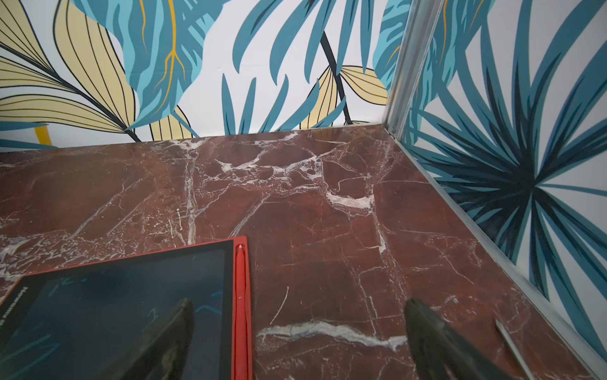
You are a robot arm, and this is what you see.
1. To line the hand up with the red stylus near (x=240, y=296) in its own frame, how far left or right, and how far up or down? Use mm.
56 millimeters to the left, 88 millimeters down
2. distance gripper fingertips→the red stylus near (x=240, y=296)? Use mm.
approx. 127 millimeters
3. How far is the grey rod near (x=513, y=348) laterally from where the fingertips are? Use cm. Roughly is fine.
17 centimeters to the right
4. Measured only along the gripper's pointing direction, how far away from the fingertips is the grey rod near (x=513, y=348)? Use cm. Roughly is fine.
approx. 4 centimeters
